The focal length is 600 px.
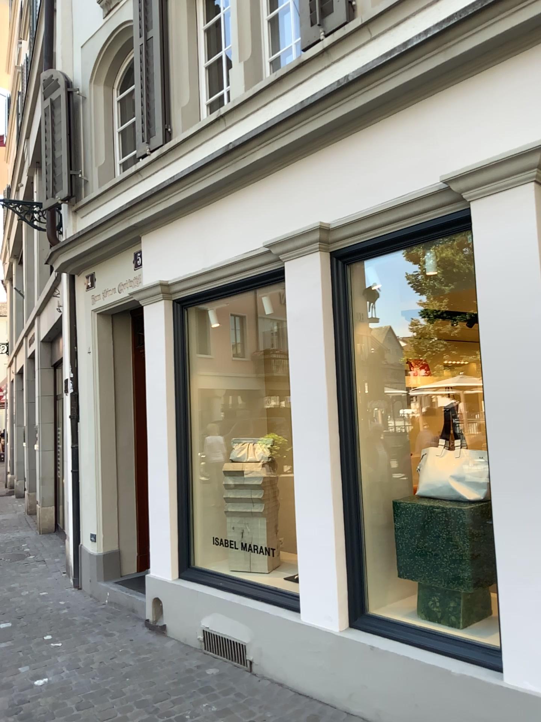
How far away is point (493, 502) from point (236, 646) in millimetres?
2147

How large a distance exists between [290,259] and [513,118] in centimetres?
150

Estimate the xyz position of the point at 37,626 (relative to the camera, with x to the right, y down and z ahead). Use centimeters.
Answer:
(-190, 215, 484)

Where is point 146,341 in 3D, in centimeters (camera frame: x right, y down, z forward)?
(-103, -15, 496)

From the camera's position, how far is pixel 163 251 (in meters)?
4.83

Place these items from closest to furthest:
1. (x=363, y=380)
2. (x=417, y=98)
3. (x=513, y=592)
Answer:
(x=513, y=592) → (x=417, y=98) → (x=363, y=380)

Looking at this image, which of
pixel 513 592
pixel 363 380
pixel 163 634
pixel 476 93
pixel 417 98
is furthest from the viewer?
pixel 163 634

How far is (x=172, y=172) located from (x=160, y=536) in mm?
2816

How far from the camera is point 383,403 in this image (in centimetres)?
368

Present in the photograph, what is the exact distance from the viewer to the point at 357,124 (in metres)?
3.35

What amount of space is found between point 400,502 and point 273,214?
1.95m

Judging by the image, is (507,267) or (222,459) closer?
(507,267)

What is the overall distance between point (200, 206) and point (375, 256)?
160cm

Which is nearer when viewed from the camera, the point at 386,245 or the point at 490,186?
the point at 490,186

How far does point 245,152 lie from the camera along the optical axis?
381 cm

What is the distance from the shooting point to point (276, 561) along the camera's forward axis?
14.3ft

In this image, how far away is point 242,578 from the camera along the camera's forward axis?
439 cm

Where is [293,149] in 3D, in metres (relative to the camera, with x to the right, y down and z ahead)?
(0.13, -1.30, 3.72)

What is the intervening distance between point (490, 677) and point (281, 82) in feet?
11.8

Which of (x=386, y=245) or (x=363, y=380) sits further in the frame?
(x=363, y=380)

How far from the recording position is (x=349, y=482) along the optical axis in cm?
355

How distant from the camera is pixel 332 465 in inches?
136

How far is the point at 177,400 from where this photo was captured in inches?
188
